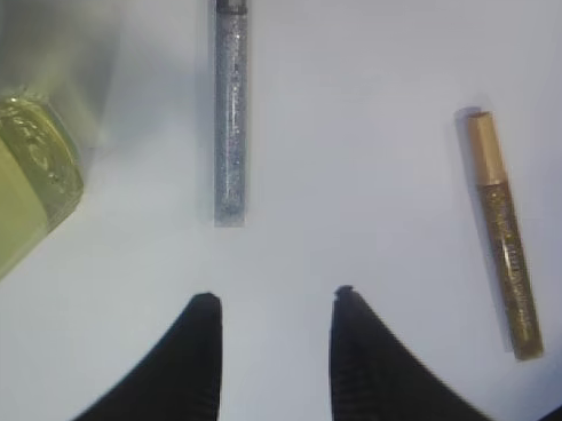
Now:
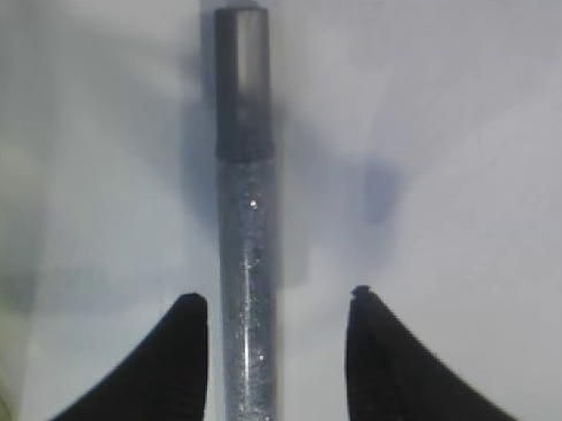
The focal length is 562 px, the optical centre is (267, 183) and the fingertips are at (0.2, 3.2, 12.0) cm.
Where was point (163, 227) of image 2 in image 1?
[181, 58]
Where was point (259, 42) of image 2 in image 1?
out of view
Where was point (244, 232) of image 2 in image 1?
[229, 54]
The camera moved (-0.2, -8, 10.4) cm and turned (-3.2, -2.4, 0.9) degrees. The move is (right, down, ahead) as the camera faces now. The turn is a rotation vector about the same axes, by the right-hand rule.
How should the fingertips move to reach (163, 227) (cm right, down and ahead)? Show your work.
In image 1: (181, 58)
Lens distortion: small
With the camera's turn undone = (181, 58) rotated by (3.2, 2.4, -0.9) degrees = (202, 27)
Parallax in y = 27 - 227 = -200 px
Pixels from centre = 27 - 183 = -156 px
Depth = (focal length * move down - pixels from centre * move ahead) / parallax = (562 * (-8) - (-156) * 10.4) / (-200) = (-4496 - (-1622.4)) / (-200) = -2873.6 / (-200) = 14.4 cm
Right of the camera = (x - centre x) * depth / focal length = (163 - 267) * 14.4 / 562 = -2.7 cm
Down from the camera = (y - centre y) * depth / focal length = (227 - 183) * 14.4 / 562 = 1.1 cm
Offset = (right, down, depth) - fingertips = (-2.7, 1.1, 14.4) - (0.2, 3.2, 12.0) = (-2.9, -2.1, 2.4) cm
Is that point where the fingertips would close? no
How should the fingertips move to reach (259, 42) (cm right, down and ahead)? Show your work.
In image 1: out of view, so can't triangulate
Depth by eye ≈ 11.8 cm
Right of the camera = (x - centre x) * depth / focal length = (259 - 267) * 11.8 / 562 = -0.2 cm
Down from the camera = (y - centre y) * depth / focal length = (42 - 183) * 11.8 / 562 = -3.0 cm
Offset = (right, down, depth) - fingertips = (-0.2, -3.0, 11.8) - (0.2, 3.2, 12.0) = (-0.4, -6.2, -0.2) cm
Is that point where the fingertips would close? no
